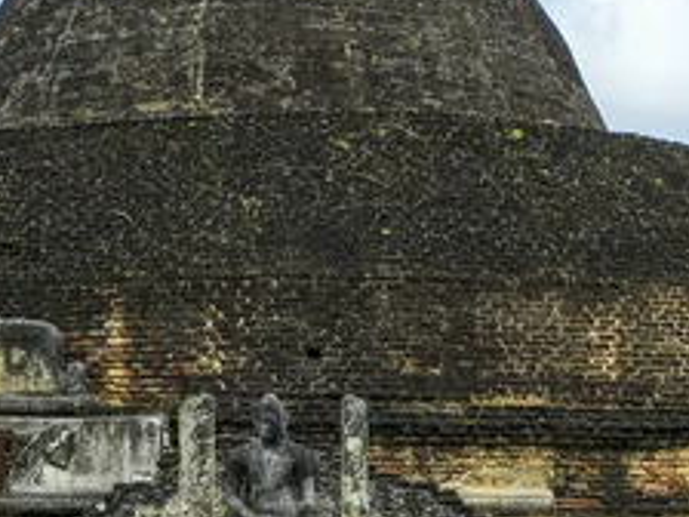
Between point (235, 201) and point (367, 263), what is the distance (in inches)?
62.5

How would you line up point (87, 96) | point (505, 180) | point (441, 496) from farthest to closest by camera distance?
point (87, 96) > point (505, 180) > point (441, 496)

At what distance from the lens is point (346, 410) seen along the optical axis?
9.97m

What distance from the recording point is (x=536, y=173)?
16.1 m

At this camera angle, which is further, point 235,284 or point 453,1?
point 453,1

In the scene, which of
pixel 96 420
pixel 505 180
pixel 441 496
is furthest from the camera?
pixel 505 180

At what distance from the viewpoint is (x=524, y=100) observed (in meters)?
20.2

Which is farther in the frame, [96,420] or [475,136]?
[475,136]

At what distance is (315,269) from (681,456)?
3861 mm

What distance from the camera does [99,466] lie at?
43.5 feet

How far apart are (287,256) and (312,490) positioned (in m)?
4.43

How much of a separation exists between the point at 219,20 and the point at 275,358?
7.00m

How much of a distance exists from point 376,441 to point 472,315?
1.68m

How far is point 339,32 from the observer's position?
19.5 meters

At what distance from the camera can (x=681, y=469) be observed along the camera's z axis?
14210mm

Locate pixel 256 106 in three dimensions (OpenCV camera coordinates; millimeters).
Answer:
(-1068, -1836, 18401)

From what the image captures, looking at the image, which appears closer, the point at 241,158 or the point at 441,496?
the point at 441,496

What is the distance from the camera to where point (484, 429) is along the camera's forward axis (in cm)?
1373

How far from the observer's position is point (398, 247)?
48.5 feet

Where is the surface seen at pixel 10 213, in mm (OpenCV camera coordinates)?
(-3428, -462, 15396)

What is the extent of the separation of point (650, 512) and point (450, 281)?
9.28 ft

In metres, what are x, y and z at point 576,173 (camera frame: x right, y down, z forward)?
(2.45, -0.88, 16.24)

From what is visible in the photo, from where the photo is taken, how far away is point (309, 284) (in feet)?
46.4
